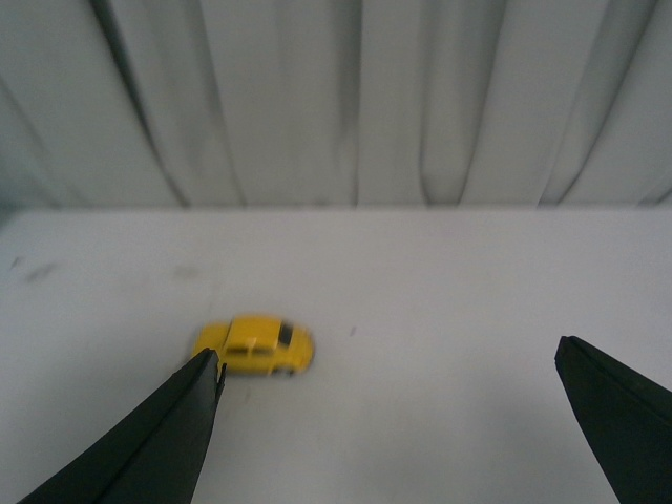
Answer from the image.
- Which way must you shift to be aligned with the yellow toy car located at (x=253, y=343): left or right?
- left
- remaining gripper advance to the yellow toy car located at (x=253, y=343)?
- approx. 0.185 metres
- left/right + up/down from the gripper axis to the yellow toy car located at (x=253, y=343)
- left: 0.077 metres, down: 0.164 metres
